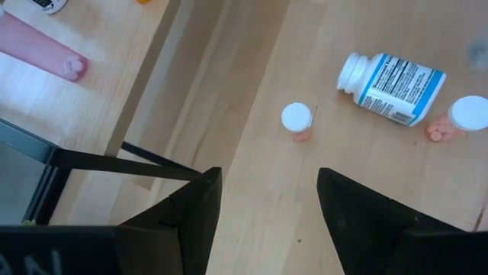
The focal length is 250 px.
Input: Is it the small bottle at (465,118) or the white cap at (297,119) that is closer to the gripper's fingertips?
Output: The white cap
Input: Imagine someone sliding the white bottle at (393,86) over to the pink bottle at (26,44). Right or left, in the image?
Output: Left
Input: For moving the white bottle at (393,86) to the pink bottle at (26,44), state the direction in the image: up or down.
Output: Up
Input: Would the gripper's fingertips be past the pink bottle at (26,44) after a 5.2 cm push forward?
Output: No
Input: Does 5.7 cm of forward motion overshoot the white bottle at (393,86), in terms of where the gripper's fingertips end up?
Output: No
